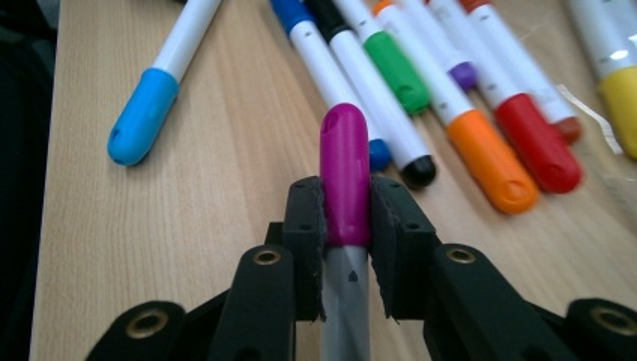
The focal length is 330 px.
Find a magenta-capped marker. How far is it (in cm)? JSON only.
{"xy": [344, 175], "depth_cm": 10.0}
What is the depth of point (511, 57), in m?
0.163
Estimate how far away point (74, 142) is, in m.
0.152
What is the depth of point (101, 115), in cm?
16.0
